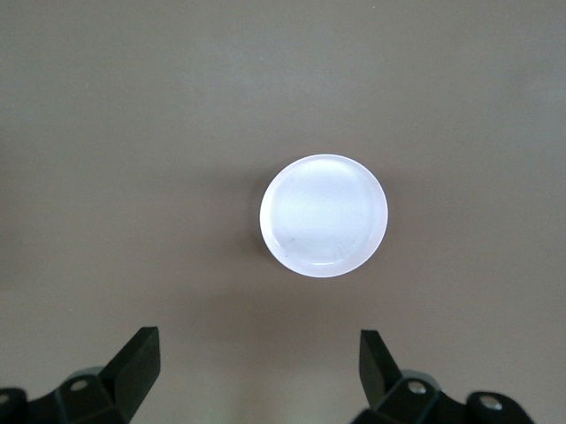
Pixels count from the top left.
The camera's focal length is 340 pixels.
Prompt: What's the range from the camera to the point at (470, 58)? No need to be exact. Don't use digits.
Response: forty-six centimetres

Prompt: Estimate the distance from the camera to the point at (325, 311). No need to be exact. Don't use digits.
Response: fifty-five centimetres

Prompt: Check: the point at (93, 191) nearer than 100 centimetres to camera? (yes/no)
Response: yes

